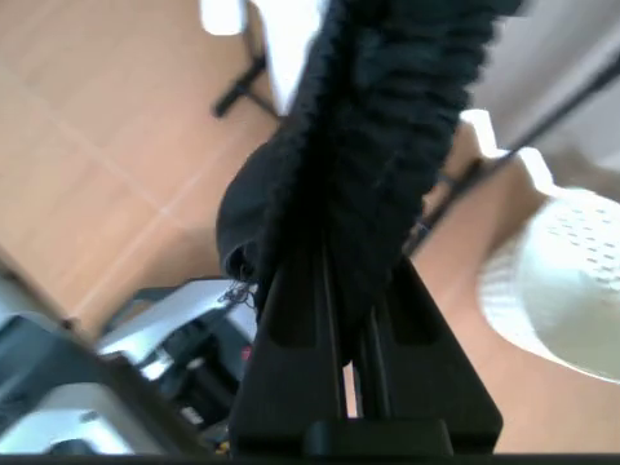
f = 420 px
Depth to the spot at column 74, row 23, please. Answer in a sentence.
The spot at column 74, row 23 has a depth from the camera of 1451 mm.
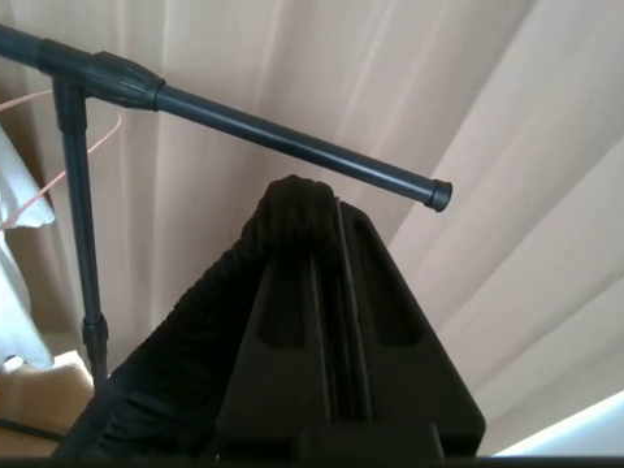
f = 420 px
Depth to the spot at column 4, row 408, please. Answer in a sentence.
The spot at column 4, row 408 has a depth from the camera of 1145 mm.
